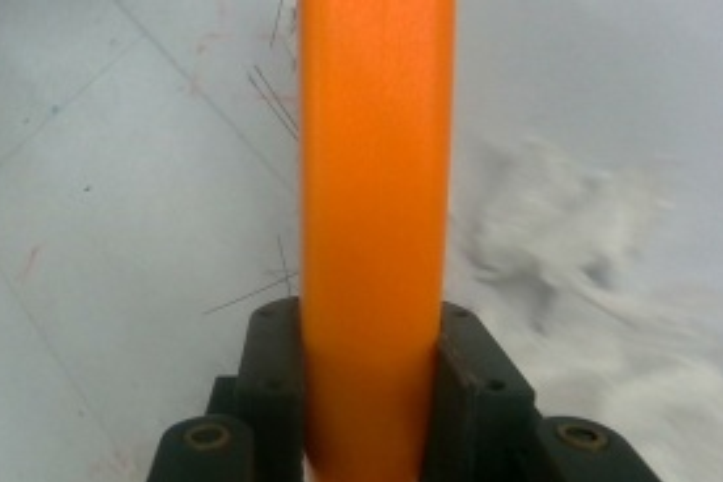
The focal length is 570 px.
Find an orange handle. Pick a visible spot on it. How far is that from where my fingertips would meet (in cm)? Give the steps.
Where the fingertips would meet: at (353, 347), depth ≈ 11.2 cm
Orange handle: at (375, 43), depth ≈ 7.9 cm
Forward = object depth − fingertip depth = 7.9 − 11.2 = -3.3 cm
Right of the fingertips ≈ 0.1 cm
Down from the fingertips ≈ -4.4 cm
Straight-line distance = √(forward² + right² + down²) = √((-3.3)² + 0.1² + (-4.4)²) = 5.5 cm
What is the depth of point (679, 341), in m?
0.14
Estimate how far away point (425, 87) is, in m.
0.08
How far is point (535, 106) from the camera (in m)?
0.17
